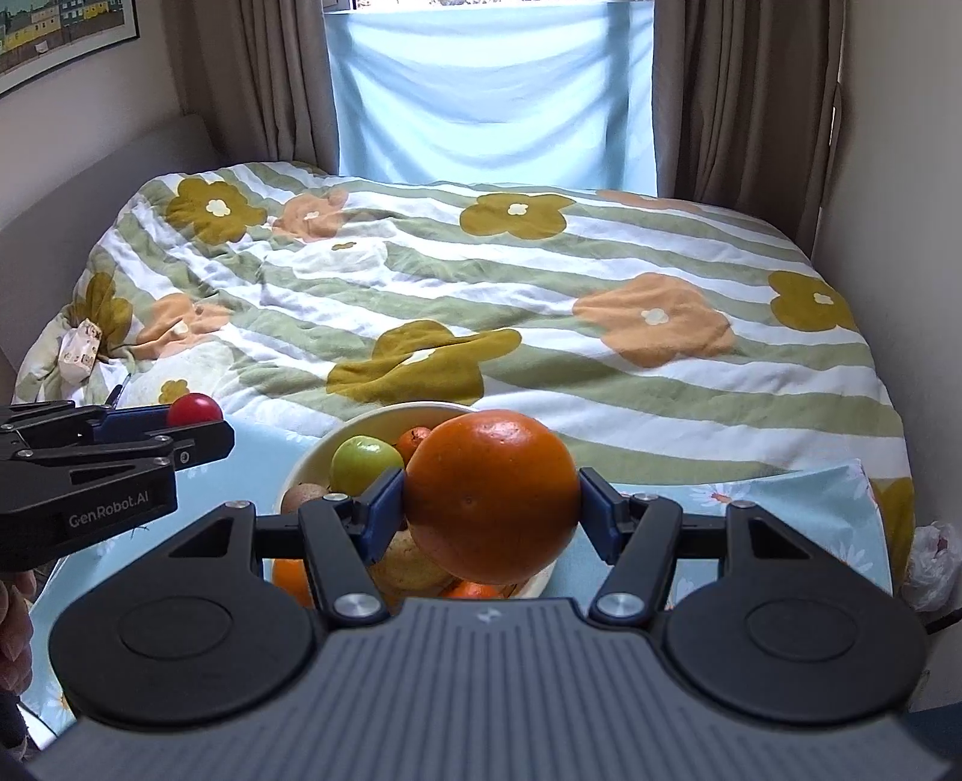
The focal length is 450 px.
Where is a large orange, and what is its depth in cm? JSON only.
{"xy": [492, 494], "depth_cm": 11.4}
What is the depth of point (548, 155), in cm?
134.2
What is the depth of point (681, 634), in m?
0.048
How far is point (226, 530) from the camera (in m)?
0.078
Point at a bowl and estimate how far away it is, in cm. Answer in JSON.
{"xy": [385, 424], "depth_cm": 34.2}
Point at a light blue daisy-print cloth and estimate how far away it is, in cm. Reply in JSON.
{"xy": [830, 505], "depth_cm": 27.8}
